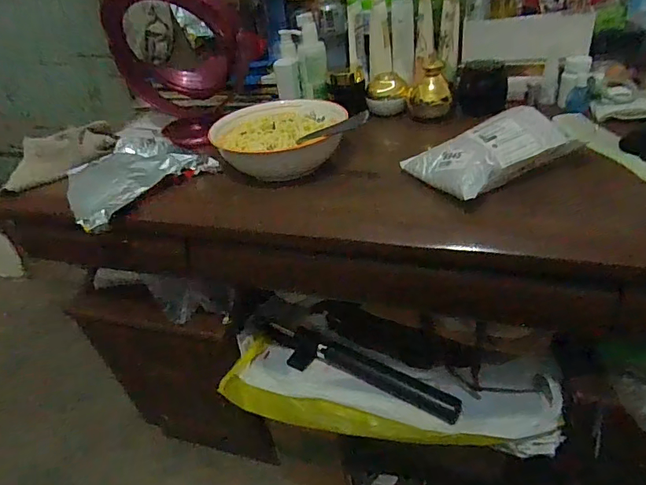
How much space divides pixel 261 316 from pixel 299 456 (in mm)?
341

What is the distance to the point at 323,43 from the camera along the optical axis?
0.719m

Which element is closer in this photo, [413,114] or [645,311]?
[645,311]

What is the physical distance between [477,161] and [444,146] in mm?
51

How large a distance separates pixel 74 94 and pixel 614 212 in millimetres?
1213

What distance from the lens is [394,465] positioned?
2.788ft

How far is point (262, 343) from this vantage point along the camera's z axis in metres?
0.740

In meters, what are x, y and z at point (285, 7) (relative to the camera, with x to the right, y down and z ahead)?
(-0.066, -0.412, 0.803)

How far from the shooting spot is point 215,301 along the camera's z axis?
710mm

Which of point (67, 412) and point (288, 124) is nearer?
point (288, 124)

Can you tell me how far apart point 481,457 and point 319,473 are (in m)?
0.303

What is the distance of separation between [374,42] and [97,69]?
0.728m

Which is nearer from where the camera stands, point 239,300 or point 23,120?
point 239,300

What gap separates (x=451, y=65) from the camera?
69.2 centimetres

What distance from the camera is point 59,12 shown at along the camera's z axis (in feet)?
3.443

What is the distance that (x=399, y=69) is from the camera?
0.744 meters

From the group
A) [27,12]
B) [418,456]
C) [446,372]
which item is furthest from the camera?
[27,12]

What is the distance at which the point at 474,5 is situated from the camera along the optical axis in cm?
74.1

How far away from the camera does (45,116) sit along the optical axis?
1.221m

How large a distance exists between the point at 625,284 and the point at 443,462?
0.491 meters

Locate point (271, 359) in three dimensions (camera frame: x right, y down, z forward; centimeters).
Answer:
(-8.1, 18.6, 72.7)

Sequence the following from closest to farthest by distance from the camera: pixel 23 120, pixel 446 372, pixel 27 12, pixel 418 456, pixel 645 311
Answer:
pixel 645 311 → pixel 446 372 → pixel 418 456 → pixel 27 12 → pixel 23 120

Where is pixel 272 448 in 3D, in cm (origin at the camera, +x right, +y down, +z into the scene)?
(-10.0, 40.7, 90.6)
